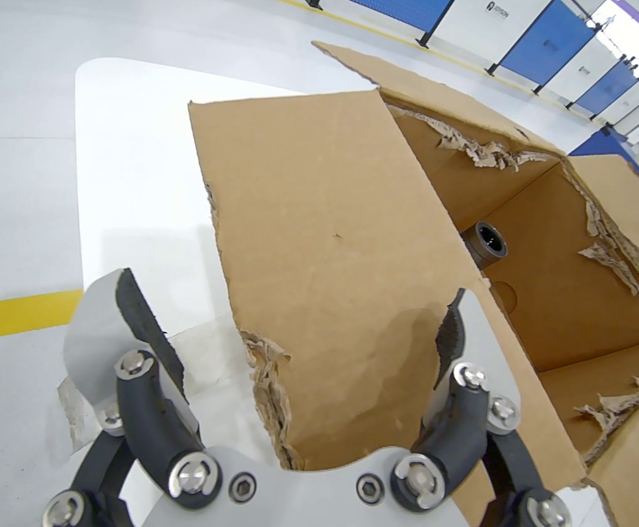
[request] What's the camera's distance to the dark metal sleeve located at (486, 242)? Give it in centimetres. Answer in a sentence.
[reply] In this image, the depth of the dark metal sleeve located at (486, 242) is roughly 37 centimeters.
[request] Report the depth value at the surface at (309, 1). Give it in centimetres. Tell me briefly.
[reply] The surface at (309, 1) sits 262 centimeters from the camera.
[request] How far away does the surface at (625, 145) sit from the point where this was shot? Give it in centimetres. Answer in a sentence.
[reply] In camera coordinates, the surface at (625, 145) has a depth of 94 centimeters.
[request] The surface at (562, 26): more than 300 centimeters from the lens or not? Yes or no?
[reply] Yes
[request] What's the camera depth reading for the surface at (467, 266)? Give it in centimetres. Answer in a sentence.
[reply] The camera sees the surface at (467, 266) at a depth of 15 centimeters.
